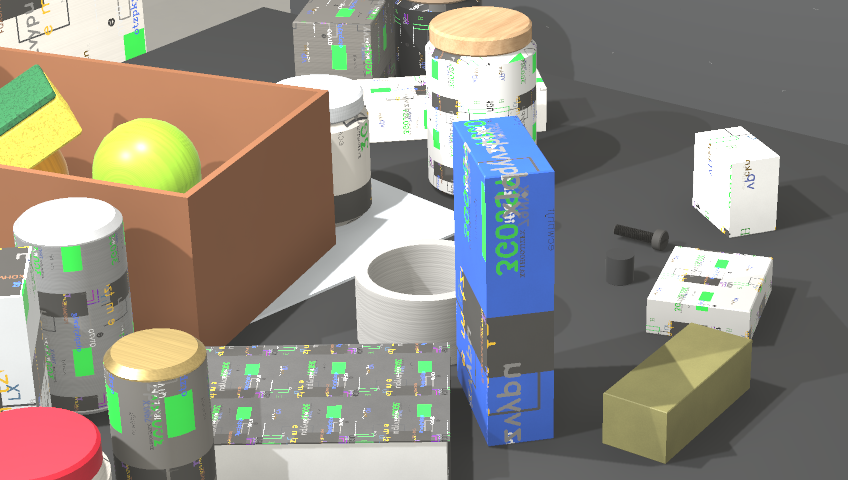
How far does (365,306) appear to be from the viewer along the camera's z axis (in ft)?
4.107

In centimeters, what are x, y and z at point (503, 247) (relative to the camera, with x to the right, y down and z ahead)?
(4.5, 0.4, 110.1)

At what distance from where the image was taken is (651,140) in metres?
1.585

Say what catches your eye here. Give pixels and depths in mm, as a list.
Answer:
- box [504, 278]: 1110 mm

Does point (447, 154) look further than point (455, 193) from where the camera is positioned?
Yes

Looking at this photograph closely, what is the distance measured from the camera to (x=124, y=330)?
1.190 m

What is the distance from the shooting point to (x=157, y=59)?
179.4 cm

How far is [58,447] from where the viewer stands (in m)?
0.958

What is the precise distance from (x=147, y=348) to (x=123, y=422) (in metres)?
0.040

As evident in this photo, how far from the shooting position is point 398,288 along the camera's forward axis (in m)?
1.311

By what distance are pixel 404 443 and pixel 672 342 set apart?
196 millimetres

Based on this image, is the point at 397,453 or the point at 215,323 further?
the point at 215,323

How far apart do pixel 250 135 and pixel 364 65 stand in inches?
10.30

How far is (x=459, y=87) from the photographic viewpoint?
1.440m

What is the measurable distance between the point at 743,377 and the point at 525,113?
34.1 centimetres

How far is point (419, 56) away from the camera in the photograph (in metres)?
1.681

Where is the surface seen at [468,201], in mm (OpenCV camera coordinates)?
(26, -23, 1135)

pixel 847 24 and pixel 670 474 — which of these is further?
pixel 847 24
